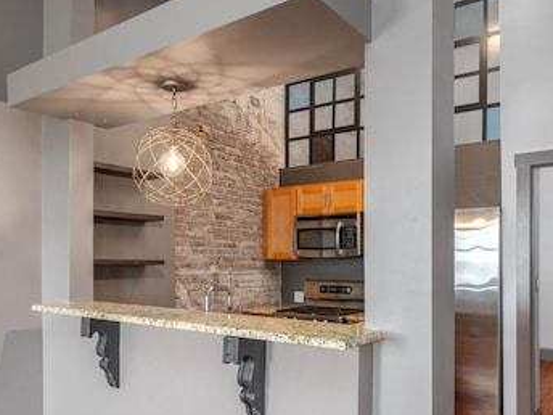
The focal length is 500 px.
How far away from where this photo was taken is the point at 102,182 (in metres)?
3.59

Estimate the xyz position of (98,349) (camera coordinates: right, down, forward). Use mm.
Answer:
(-964, 782, 2708)

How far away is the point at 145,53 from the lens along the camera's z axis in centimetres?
215

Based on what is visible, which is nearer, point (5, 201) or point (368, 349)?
point (368, 349)

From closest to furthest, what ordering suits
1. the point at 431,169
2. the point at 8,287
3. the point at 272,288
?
the point at 431,169, the point at 8,287, the point at 272,288

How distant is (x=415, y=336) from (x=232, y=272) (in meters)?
3.11

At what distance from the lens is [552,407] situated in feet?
14.3

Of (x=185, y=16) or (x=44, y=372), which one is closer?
(x=185, y=16)

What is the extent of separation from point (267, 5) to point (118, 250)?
242 centimetres

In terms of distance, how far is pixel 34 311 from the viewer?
311 centimetres

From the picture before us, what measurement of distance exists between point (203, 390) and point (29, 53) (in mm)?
2371

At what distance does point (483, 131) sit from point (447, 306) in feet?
8.52

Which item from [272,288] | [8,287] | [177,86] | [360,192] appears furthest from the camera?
[272,288]

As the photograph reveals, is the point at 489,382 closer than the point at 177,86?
No

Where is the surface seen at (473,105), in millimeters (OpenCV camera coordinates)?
(1638, -834, 4148)

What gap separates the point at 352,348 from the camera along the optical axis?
1.74m

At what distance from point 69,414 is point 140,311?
1.00 meters

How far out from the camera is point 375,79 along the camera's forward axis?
1.98m

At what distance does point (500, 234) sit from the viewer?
3.41 m

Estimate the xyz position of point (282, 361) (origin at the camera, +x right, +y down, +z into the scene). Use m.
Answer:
(0.03, 0.63, 1.98)

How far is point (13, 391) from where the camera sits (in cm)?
299

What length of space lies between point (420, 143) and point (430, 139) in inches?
1.5

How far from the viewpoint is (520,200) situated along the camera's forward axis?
337 cm
